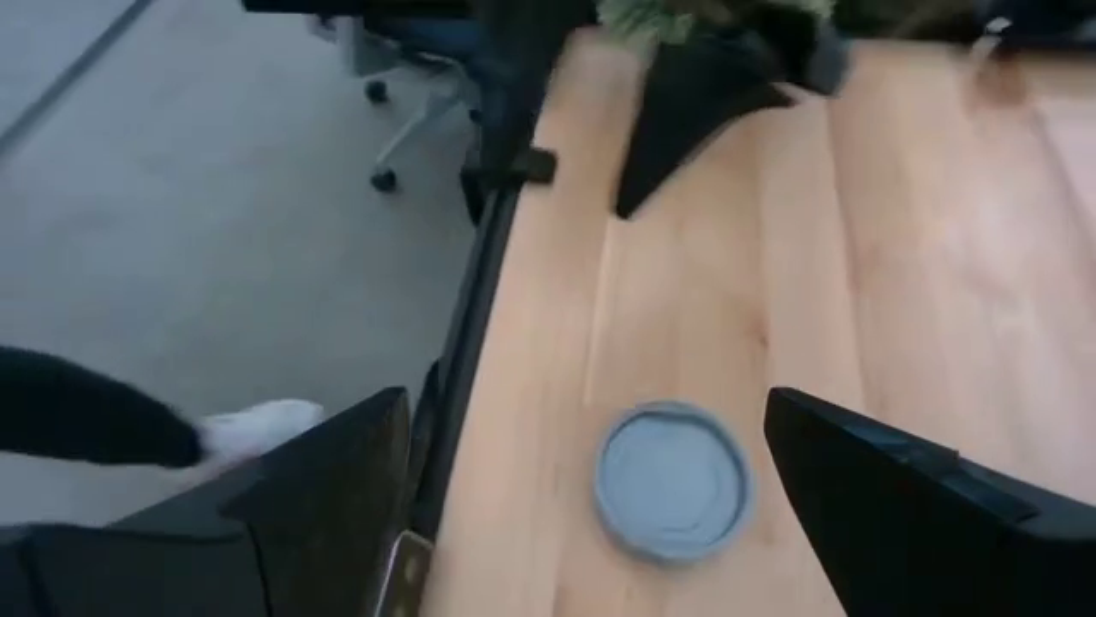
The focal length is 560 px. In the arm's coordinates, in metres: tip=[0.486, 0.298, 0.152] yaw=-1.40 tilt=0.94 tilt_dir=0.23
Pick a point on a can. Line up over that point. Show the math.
Can: pixel (673, 480)
Where the gripper would land: (596, 554)
Gap right in the image ≈ 0.034 m
Gap up in the image ≈ 0.025 m
Image right, in the arm's axes = (cos(yaw), sin(yaw)) = (cos(-1.40), sin(-1.40)) = (0.170, -0.985)
Image up, in the arm's axes = (-sin(yaw), cos(yaw)) = (0.985, 0.170)
Move = gap right × image right + gap up × image up = 0.034 × (0.170, -0.985) + 0.025 × (0.985, 0.170) = (0.030, -0.029) m
New position = tip + move = (0.486, 0.298) + (0.030, -0.029) = (0.516, 0.269) m
Length of the move = √(0.030² + (-0.029)²) = 0.042 m
Lined up before the move (within 0.02 m)? 0.042 ≥ 0.02, so no
